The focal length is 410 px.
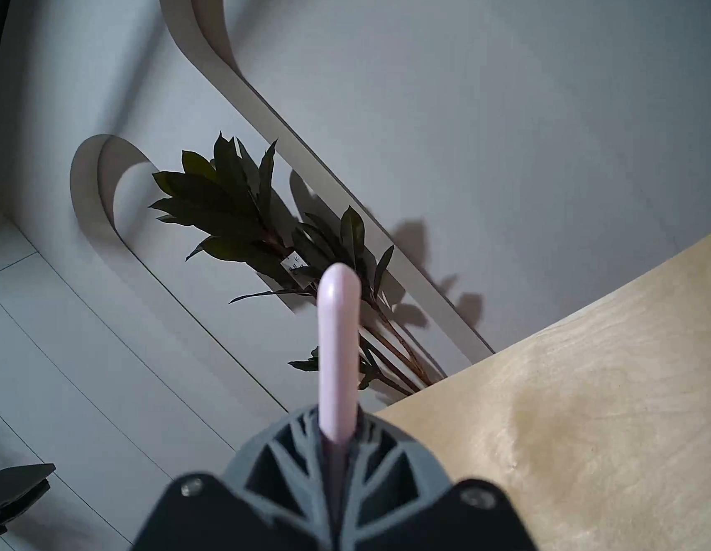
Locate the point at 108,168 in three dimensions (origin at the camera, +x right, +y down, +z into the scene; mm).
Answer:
(-1323, -587, 2042)

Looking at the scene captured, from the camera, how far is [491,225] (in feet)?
4.874

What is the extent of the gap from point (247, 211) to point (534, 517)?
1.309 m

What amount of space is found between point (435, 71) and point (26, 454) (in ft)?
8.100

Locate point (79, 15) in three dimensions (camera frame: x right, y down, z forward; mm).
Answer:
(-1160, -1126, 1480)

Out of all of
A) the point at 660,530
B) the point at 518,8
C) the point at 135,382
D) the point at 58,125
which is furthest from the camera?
the point at 135,382

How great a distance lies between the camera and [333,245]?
1.462 metres

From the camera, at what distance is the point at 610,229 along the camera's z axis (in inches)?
52.44

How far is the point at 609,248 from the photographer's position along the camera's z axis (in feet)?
4.461

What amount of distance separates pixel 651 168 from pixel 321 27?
1149 mm

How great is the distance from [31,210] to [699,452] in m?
2.943

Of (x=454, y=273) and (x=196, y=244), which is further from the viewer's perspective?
(x=196, y=244)

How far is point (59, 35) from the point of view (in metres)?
1.566

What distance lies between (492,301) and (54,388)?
225.0 centimetres

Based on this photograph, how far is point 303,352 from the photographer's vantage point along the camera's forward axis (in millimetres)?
2105

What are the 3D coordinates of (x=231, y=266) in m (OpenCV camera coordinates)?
(-0.629, -0.047, 2.027)

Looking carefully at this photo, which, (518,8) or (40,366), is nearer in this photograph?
(518,8)

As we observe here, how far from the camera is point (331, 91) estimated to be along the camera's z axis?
1.485m

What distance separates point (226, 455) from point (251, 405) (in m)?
0.442

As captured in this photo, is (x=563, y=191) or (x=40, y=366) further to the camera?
(x=40, y=366)

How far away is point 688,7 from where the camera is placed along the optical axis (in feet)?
2.747

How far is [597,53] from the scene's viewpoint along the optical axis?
986 mm

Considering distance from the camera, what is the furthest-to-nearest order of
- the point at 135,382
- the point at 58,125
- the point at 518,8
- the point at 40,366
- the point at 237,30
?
the point at 135,382
the point at 40,366
the point at 58,125
the point at 237,30
the point at 518,8
